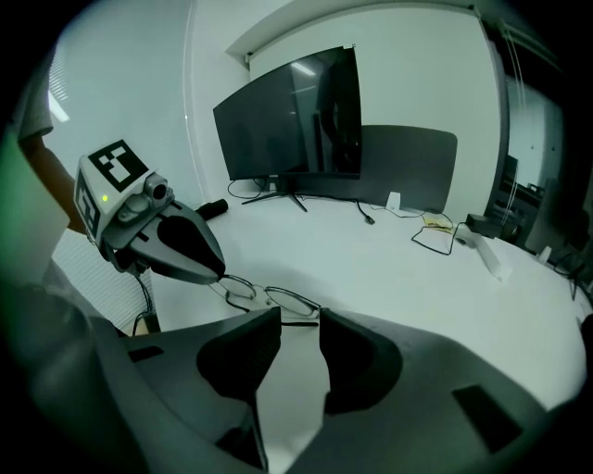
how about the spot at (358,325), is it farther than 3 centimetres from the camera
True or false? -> True.
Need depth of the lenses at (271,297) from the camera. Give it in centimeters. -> 19.2
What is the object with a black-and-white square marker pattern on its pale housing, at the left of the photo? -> Another robotic gripper
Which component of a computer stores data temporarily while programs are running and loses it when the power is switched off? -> Random-access memory (RAM)
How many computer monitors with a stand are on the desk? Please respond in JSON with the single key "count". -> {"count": 1}
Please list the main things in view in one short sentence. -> The photo shows a white desk with a monitor, a pair of glasses, some cables, a dark panel and grippers.
